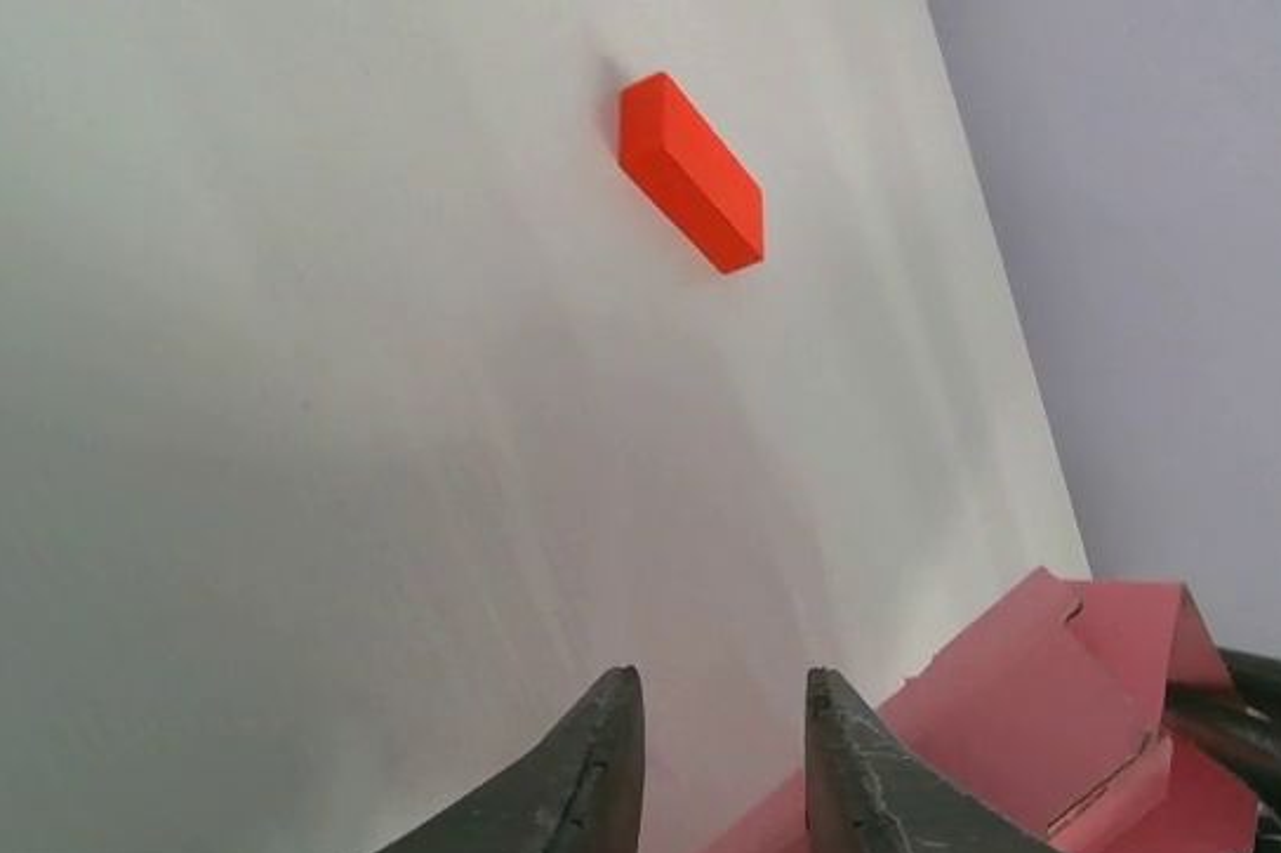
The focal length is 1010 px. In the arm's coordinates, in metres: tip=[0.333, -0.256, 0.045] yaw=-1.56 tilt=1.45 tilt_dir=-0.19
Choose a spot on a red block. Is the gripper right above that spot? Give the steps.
Red block: at (688, 170)
Where the gripper would land: (510, 732)
Offset right in the image: about 0.026 m
Offset up in the image: about 0.146 m
Image right, in the arm's axes = (cos(yaw), sin(yaw)) = (cos(-1.56), sin(-1.56)) = (0.011, -1.000)
Image up, in the arm's axes = (-sin(yaw), cos(yaw)) = (1.000, 0.011)
Move = offset right * image right + offset up * image up = 0.026 * (0.011, -1.000) + 0.146 * (1.000, 0.011) = (0.146, -0.024) m
Goal = tip + move = (0.333, -0.256) + (0.146, -0.024) = (0.479, -0.280) m
Distance to move = sqrt(0.146^2 + (-0.024)^2) = 0.148 m
Lined up (within 0.02 m)? 0.148 >= 0.02, so no
